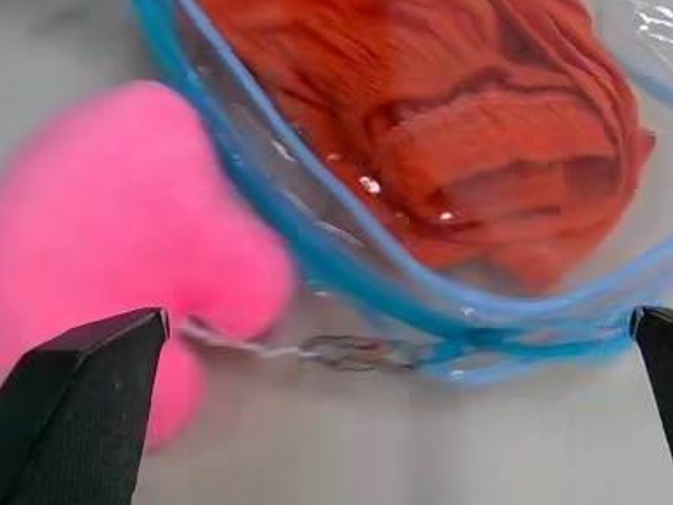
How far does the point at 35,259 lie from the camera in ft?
0.542

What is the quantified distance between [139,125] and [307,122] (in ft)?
0.161

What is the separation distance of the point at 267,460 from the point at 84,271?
0.241 ft

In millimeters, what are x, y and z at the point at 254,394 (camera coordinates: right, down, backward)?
(-25, 43, -206)

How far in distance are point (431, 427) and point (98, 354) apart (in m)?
0.138

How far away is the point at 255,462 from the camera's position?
0.632ft

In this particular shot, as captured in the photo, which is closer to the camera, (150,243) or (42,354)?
(42,354)

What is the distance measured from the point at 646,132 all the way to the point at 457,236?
11.3 cm

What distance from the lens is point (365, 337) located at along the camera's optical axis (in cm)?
21.3

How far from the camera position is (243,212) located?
0.187m

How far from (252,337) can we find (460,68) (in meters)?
0.105

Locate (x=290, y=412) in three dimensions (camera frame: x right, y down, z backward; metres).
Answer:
(-0.014, 0.047, -0.202)

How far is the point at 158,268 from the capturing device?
17.4 centimetres

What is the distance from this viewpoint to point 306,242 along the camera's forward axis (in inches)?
7.59

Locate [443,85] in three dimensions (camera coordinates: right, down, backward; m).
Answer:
(0.033, -0.051, -0.211)

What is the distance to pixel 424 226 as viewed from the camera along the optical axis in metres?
0.208

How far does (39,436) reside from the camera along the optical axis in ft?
0.209

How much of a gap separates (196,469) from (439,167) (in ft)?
0.368

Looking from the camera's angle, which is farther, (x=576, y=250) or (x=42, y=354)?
(x=576, y=250)

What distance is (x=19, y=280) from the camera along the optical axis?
16.3 centimetres
